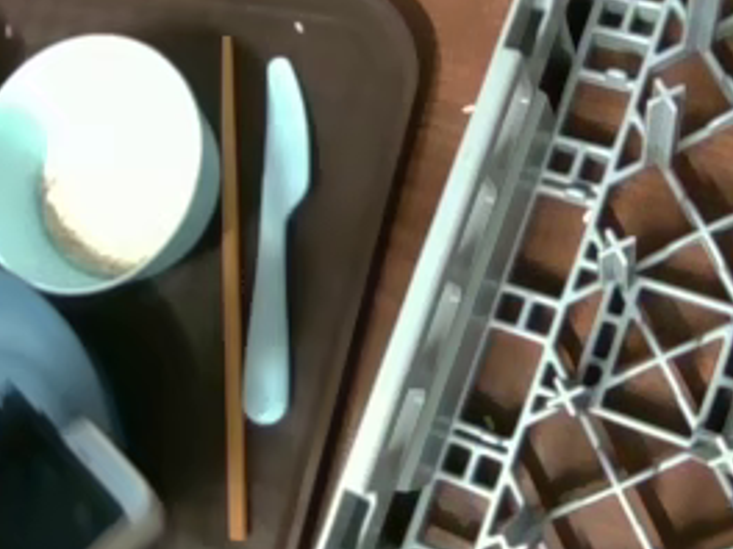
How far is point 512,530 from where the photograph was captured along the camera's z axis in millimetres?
364

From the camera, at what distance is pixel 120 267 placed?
1.414 ft

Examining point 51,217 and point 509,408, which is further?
point 51,217

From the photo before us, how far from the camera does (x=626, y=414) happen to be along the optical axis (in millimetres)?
363

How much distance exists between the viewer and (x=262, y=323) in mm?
414

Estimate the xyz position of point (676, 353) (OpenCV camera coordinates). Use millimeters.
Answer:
(122, 31, 355)

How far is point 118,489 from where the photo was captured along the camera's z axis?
30.5 centimetres

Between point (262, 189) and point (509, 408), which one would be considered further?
point (262, 189)

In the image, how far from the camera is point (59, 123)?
1.443ft

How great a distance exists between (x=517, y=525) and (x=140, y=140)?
9.82 inches

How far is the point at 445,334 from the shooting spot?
1.091ft

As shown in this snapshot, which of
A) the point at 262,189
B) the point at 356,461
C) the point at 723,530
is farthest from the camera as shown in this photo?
the point at 262,189

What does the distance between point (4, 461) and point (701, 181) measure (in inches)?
11.32

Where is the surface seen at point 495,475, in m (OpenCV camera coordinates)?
(0.054, 0.083, 0.374)

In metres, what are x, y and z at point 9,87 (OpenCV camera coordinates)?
(-0.167, -0.088, 0.421)

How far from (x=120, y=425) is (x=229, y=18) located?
0.676 ft

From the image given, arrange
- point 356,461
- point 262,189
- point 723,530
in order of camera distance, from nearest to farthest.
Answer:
point 356,461
point 723,530
point 262,189

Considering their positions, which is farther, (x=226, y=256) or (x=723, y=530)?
(x=226, y=256)

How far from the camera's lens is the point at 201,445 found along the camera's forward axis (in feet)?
1.374

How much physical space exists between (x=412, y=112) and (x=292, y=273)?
0.302 feet

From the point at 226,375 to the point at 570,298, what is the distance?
16.1 cm

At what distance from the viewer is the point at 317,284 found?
1.355 ft
